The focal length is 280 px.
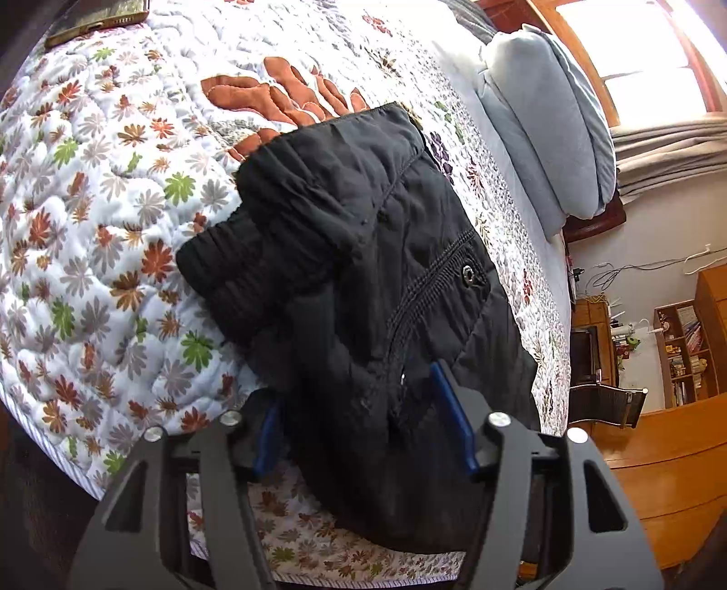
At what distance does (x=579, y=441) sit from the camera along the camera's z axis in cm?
5.6

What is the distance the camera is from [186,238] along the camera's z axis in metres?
0.086

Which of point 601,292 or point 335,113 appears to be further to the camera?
point 601,292

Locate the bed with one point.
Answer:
(91, 191)

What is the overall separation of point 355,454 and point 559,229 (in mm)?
1098

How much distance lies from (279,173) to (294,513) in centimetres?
15.0

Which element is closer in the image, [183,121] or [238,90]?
[183,121]

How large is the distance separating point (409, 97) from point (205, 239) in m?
0.322

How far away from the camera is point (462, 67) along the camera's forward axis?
2.110 ft

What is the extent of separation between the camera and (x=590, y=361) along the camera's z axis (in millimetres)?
1357

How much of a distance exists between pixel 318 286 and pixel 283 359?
2.8 cm

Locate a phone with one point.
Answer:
(95, 22)

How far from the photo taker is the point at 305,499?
0.362 ft

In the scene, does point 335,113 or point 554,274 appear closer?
point 335,113

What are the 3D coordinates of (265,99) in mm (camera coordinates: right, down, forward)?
(-54, -108, 116)

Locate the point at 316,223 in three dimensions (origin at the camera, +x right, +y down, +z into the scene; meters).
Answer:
(-0.015, -0.023, 0.083)

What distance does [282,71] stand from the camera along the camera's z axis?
0.414 ft

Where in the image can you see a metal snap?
(468, 272)

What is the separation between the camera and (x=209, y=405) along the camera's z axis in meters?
0.087

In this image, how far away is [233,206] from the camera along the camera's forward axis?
101mm
